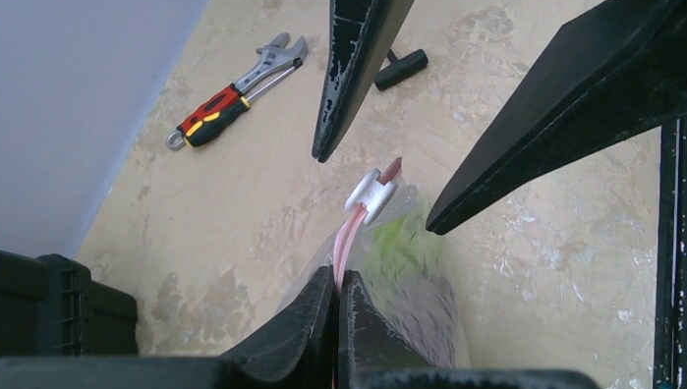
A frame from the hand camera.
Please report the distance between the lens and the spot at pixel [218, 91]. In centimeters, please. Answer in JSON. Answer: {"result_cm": 67}
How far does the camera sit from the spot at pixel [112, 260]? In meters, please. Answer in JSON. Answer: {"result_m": 0.59}
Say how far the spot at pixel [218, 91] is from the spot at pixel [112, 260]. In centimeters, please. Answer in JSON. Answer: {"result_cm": 29}
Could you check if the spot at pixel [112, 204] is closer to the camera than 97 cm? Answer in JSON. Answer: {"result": true}
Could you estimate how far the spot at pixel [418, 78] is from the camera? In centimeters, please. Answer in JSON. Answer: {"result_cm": 55}
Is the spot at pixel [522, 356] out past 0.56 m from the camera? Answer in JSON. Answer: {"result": false}
